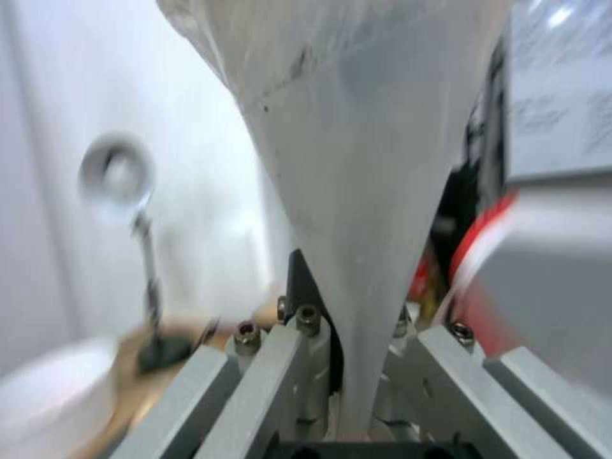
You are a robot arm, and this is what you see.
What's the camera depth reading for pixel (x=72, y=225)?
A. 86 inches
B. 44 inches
B
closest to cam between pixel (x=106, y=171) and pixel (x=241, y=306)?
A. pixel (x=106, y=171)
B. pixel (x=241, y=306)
A
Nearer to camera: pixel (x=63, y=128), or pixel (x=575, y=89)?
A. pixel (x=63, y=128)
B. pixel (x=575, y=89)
A
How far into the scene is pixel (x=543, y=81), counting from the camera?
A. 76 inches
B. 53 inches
A
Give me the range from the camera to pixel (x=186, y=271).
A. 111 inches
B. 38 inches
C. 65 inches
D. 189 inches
B
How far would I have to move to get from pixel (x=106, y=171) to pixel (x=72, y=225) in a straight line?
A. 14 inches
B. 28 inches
B
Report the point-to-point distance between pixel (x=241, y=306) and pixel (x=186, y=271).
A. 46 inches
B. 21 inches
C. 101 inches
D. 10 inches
D
